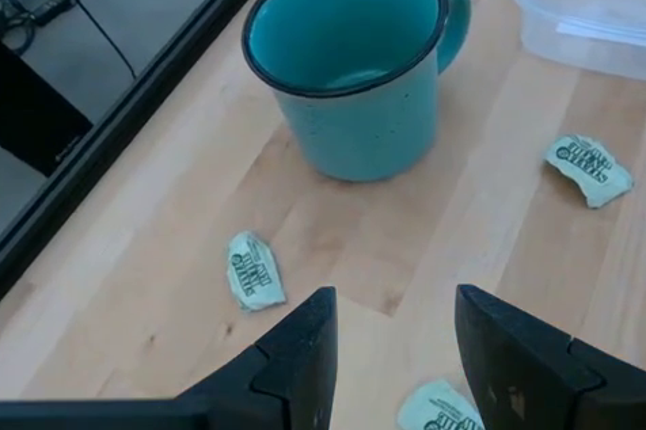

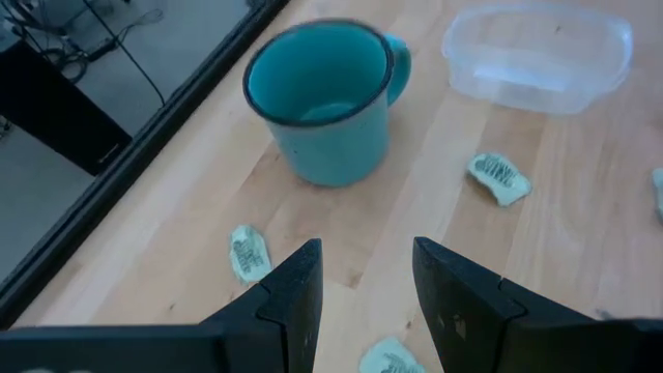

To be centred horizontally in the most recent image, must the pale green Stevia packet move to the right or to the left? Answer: left
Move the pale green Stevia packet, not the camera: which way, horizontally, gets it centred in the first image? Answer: left
